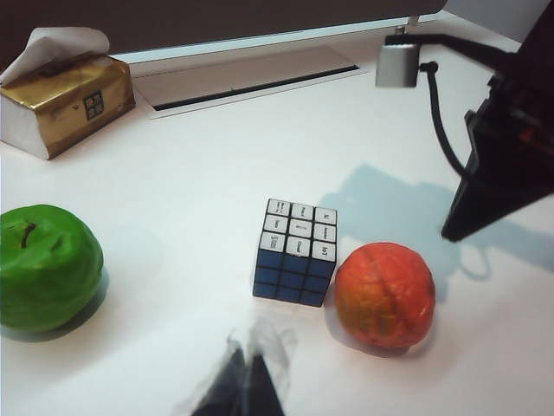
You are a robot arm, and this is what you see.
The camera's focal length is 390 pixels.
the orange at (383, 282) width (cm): 6.6
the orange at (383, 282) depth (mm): 259
